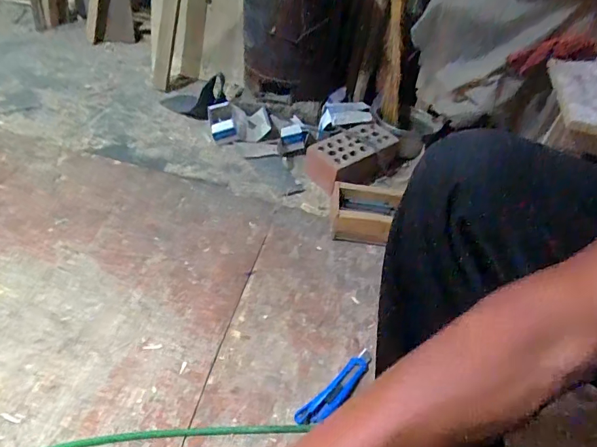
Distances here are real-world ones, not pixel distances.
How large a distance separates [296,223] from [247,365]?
356 mm

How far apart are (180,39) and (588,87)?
3.701ft

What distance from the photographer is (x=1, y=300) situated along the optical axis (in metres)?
0.740

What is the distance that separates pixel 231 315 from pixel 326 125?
0.570 m

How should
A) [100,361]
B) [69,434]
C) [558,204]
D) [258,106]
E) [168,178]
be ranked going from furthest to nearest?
[258,106]
[168,178]
[558,204]
[100,361]
[69,434]

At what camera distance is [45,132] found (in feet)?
3.740

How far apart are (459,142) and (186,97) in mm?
816

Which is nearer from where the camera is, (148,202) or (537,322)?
(537,322)

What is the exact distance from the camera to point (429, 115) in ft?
3.867

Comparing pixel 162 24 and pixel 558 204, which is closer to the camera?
pixel 558 204

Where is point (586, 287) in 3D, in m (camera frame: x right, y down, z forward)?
(0.192, 0.043, 0.284)

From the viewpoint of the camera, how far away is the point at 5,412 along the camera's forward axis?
2.024ft

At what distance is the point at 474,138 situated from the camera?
41.12 inches

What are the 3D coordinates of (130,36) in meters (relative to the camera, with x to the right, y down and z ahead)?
(-0.680, -0.757, 1.724)

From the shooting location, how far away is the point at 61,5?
5.409ft

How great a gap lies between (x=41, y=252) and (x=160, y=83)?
84.5 cm

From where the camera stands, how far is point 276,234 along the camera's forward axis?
3.036 ft

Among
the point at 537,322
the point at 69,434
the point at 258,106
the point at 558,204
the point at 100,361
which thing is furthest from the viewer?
the point at 258,106

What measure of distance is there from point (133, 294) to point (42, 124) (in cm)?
68.3

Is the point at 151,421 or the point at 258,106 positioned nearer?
the point at 151,421

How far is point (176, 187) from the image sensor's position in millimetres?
1006

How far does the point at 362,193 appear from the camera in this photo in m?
0.960

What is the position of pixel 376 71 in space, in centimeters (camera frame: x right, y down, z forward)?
(20.3, -39.6, 110.6)
